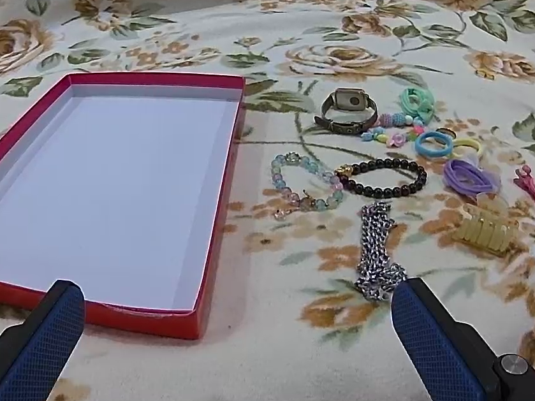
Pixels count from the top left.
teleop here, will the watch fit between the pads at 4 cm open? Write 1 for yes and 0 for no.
0

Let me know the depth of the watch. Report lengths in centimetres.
39.7 cm

